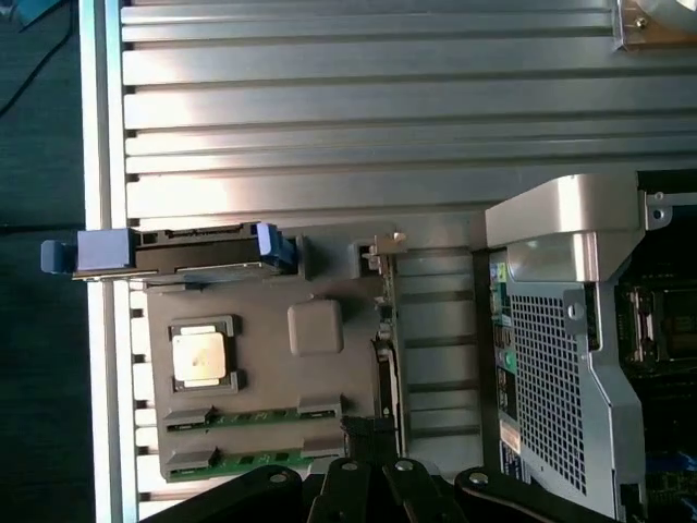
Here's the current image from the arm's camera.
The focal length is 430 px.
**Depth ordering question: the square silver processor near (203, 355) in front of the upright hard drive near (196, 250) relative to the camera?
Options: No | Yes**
No

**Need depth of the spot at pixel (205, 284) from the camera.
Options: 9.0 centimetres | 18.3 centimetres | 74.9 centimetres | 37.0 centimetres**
37.0 centimetres

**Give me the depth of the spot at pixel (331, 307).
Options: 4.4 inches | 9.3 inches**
9.3 inches

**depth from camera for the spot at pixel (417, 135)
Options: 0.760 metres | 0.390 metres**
0.390 metres

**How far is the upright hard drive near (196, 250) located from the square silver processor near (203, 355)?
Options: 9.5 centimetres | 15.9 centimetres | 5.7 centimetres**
15.9 centimetres

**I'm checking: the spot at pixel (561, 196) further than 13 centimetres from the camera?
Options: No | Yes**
Yes

